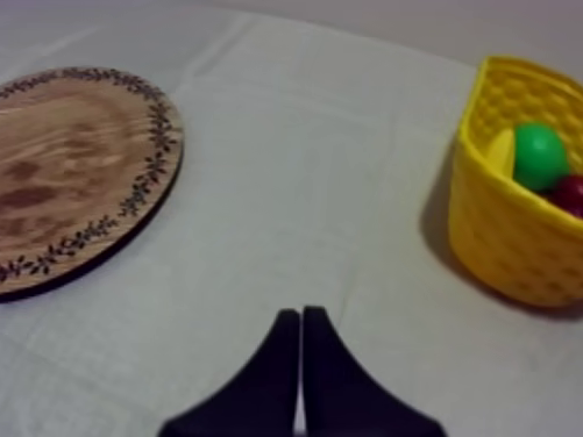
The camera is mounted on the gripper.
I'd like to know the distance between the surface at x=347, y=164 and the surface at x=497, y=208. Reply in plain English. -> Somewhere around 6.3 in.
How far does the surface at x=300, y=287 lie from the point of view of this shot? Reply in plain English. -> Around 12.1 in.
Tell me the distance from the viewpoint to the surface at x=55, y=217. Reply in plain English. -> Estimated at 12.6 in.
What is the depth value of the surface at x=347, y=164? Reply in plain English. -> Depth: 15.7 in.
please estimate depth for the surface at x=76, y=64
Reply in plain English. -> I'd estimate 18.7 in.
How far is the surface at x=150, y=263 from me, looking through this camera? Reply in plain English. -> The depth is 12.1 in.
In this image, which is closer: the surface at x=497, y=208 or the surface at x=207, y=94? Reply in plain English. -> It looks like the surface at x=497, y=208 is nearer.
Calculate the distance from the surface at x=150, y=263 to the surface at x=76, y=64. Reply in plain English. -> They're about 12.4 in apart.
